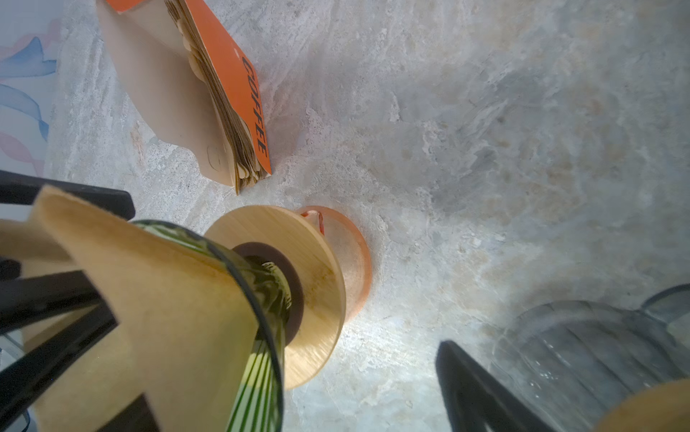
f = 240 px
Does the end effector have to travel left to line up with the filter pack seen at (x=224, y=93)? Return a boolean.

True

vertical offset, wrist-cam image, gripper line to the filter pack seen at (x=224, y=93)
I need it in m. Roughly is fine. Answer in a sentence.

Move 0.08 meters up.

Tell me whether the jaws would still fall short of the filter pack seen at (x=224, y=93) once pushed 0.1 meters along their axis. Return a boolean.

True

